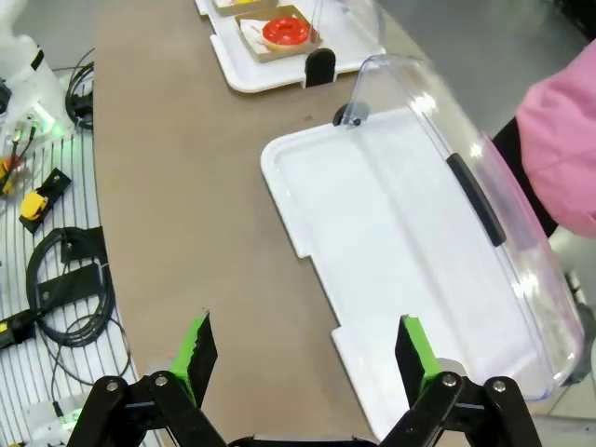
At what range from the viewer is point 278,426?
0.409 meters

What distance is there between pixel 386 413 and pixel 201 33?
2.553 feet

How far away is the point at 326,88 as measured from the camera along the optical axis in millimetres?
585

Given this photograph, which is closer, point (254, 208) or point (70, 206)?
point (254, 208)

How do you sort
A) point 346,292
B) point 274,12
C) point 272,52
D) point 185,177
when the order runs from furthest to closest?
1. point 274,12
2. point 272,52
3. point 185,177
4. point 346,292

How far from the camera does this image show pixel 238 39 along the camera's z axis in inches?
23.61

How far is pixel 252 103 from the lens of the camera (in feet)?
1.841

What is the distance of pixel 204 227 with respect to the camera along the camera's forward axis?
1.598ft

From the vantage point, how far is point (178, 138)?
53.0 cm

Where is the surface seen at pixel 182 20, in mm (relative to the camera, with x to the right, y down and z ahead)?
(-264, -479, 624)

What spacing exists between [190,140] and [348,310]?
37.0 cm

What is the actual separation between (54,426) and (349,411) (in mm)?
503

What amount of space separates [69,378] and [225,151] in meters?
0.538

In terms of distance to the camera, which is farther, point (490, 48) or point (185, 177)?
point (490, 48)

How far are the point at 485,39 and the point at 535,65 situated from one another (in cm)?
49.4

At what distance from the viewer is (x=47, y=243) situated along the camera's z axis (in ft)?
1.901

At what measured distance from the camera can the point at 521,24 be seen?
7.301 feet

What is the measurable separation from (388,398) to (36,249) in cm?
73.6

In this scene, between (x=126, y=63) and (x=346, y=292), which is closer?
(x=346, y=292)

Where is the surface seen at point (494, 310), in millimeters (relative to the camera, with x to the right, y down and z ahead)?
(318, 128, 476)

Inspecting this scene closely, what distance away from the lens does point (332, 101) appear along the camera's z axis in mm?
577

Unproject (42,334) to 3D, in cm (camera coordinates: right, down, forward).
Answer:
(-53.1, 21.2, 53.1)

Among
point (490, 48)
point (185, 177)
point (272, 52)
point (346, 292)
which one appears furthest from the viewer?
point (490, 48)
